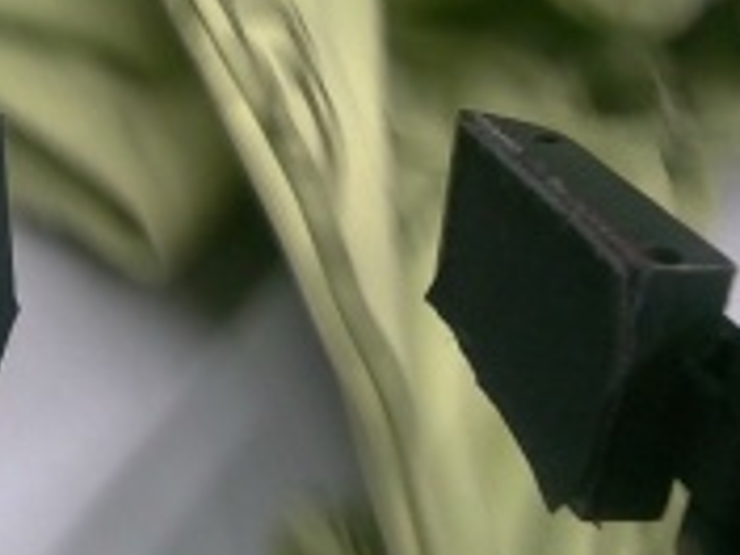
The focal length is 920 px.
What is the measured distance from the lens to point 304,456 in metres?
0.143

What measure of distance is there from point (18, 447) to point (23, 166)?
0.048 metres

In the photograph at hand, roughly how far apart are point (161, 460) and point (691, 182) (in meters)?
0.136

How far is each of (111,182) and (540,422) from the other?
8.3cm

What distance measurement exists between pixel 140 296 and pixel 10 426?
0.031 meters

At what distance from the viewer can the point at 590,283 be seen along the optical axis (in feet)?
0.279

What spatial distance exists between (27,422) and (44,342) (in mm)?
14

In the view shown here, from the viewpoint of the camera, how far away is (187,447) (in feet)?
0.439

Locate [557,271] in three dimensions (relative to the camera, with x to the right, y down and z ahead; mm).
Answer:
(17, -1, 90)

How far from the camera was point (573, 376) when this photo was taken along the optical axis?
8.8 centimetres

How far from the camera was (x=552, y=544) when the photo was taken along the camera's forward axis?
0.144 m

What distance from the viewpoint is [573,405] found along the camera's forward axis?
0.088 metres

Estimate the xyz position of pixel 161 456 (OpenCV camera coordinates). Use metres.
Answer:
(-0.031, 0.026, 0.132)

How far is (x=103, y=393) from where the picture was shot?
135 mm

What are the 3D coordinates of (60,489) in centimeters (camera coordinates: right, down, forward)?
(-4.3, 3.0, 12.4)

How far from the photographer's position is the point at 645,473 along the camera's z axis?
0.087 metres

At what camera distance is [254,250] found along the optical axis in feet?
0.536
